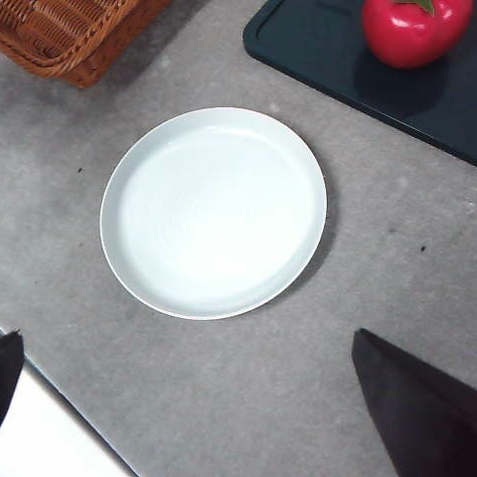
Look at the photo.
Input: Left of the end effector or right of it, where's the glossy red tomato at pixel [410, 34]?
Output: Right
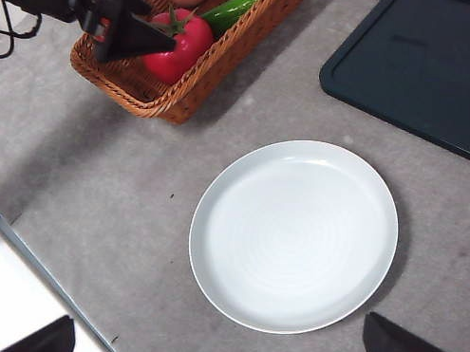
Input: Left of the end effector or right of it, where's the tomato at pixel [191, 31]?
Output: Left
